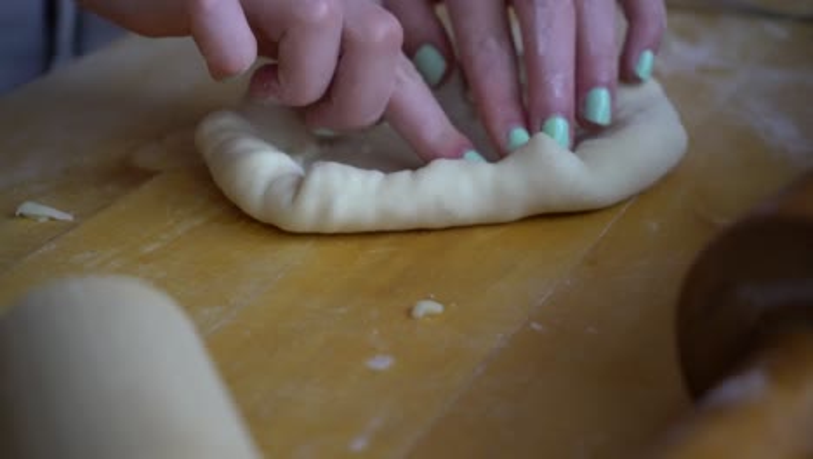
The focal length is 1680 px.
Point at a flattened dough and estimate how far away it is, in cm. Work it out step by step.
Position in the image: (436, 186)
Edge pixels: (214, 179), (680, 159)
Size in the image = √((680 − 214)² + (179 − 159)²) = 466 px
Real size ≈ 20.5 cm
Depth = focal length × real size ÷ size in the image = 1680 × 20.5 ÷ 466 = 73.9 cm
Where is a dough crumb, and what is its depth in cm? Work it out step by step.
Position in the image: (40, 212)
Edge pixels: (18, 209), (72, 216)
Size in the image = √((72 − 18)² + (216 − 209)²) = 54 px
Real size ≈ 2.5 cm
Depth = focal length × real size ÷ size in the image = 1680 × 2.5 ÷ 54 = 77.8 cm
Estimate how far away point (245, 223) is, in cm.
75.0
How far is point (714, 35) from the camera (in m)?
0.95
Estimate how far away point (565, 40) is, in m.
0.79
